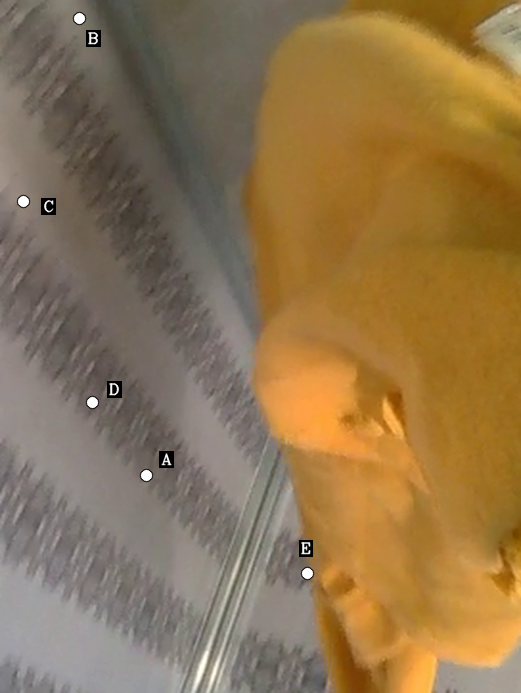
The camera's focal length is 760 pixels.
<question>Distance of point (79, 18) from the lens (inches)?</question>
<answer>22.6</answer>
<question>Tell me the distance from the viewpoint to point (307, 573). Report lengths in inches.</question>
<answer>36.6</answer>
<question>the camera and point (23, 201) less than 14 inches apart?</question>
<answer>nope</answer>
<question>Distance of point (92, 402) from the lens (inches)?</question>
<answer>25.6</answer>
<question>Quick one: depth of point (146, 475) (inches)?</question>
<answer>29.2</answer>
